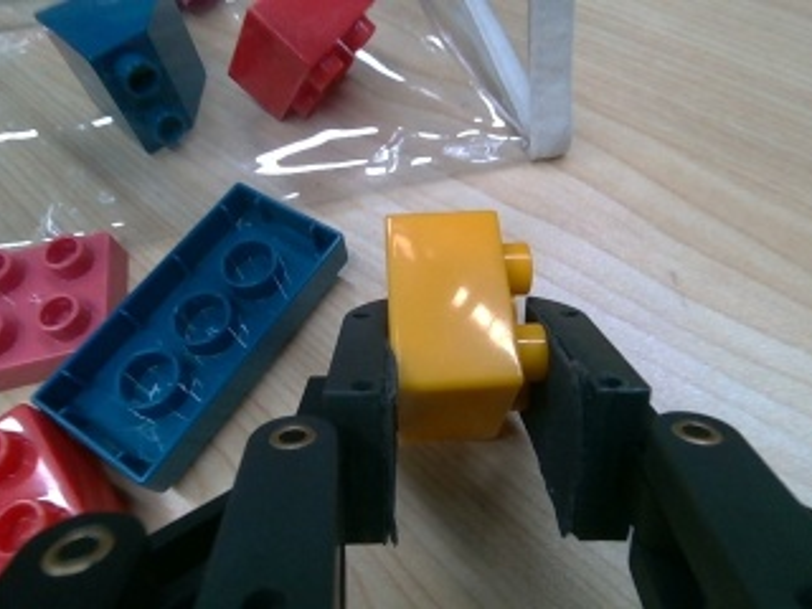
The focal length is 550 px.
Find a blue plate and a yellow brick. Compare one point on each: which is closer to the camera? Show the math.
Blue plate: at (191, 346), depth ≈ 11.4 cm
Yellow brick: at (452, 320), depth ≈ 8.2 cm
Comparison: 8.2 < 11.4
Answer: yellow brick
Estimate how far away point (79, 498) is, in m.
0.094
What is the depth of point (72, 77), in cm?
17.3
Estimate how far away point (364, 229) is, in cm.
14.0
